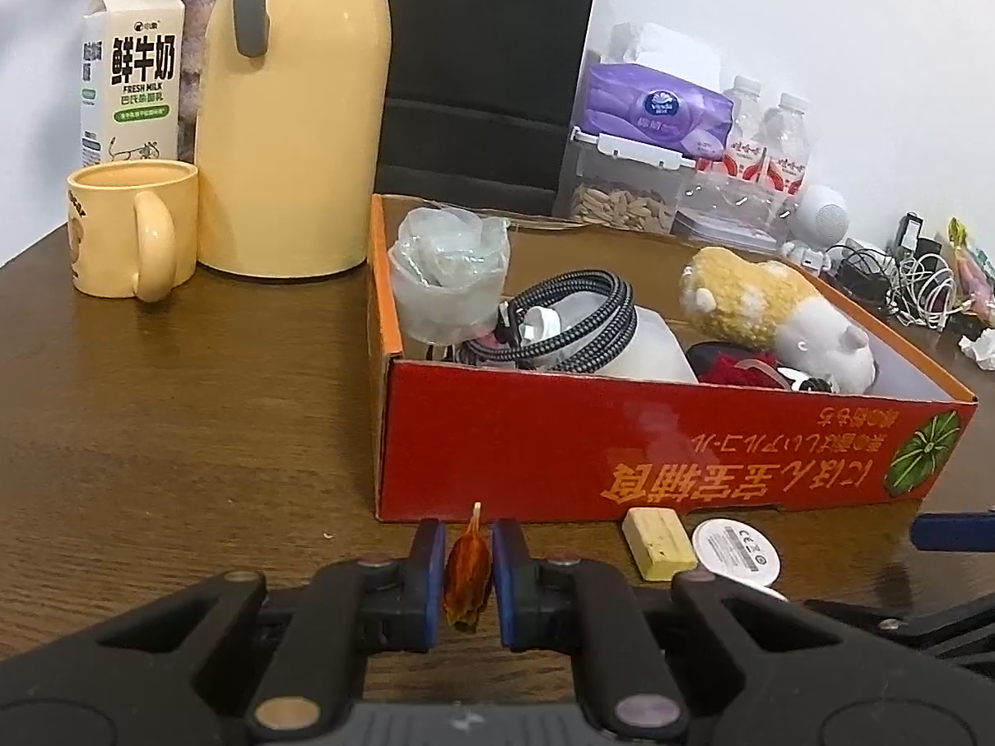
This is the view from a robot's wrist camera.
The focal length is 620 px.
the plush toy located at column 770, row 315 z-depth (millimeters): 343
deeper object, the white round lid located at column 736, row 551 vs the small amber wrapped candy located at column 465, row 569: white round lid
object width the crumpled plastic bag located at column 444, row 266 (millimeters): 51
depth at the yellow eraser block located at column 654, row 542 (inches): 9
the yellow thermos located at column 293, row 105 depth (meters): 0.36
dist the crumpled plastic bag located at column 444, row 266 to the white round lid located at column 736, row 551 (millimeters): 171
